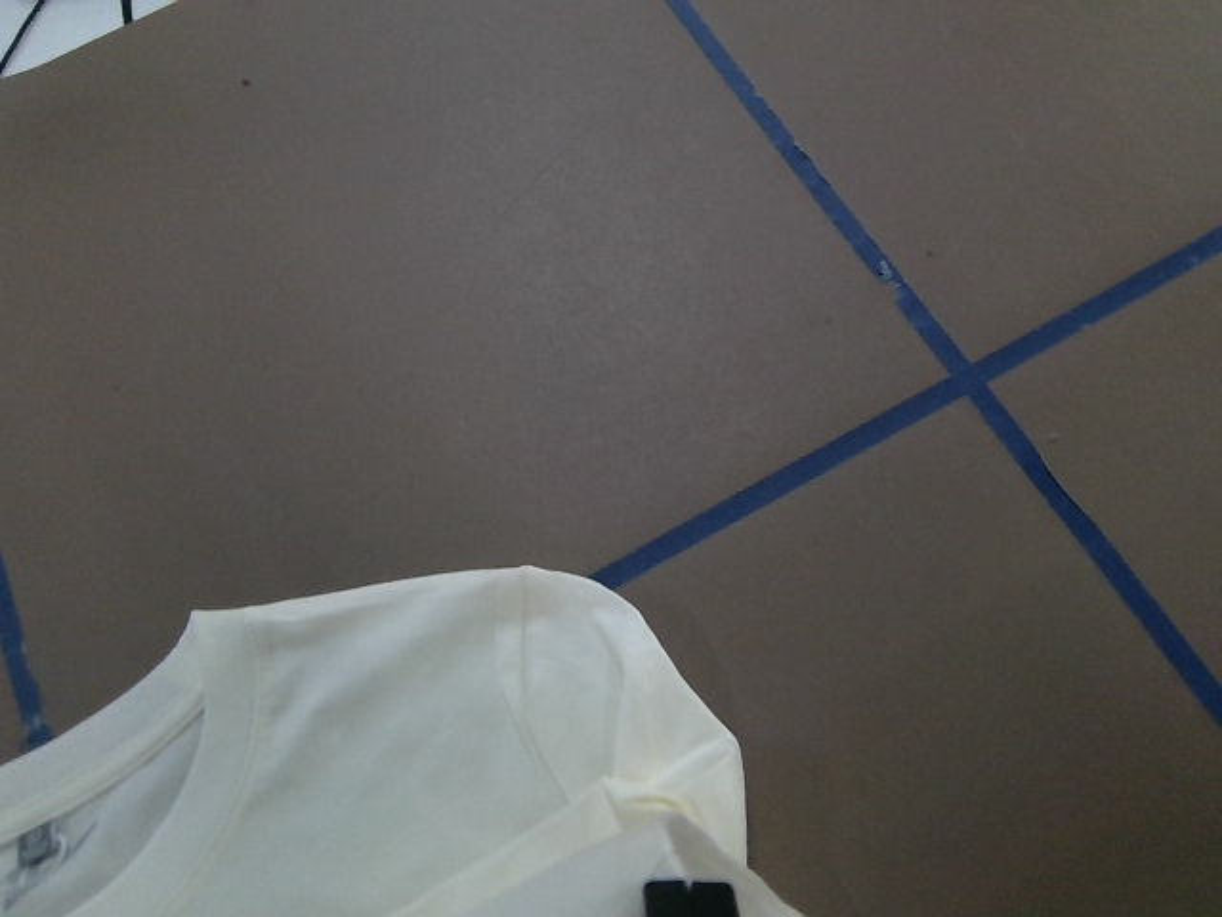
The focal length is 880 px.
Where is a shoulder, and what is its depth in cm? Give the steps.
Pixel: (554, 667)
Edges: (264, 659), (647, 627)
Size in pixels = √((647 − 264)² + (659 − 627)²) = 384 px
Actual size ≈ 15.1 cm
Depth = focal length × actual size ÷ size in pixels = 880 × 15.1 ÷ 384 = 34.6 cm
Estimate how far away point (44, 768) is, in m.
0.339
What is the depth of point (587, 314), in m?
0.390
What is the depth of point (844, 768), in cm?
31.4
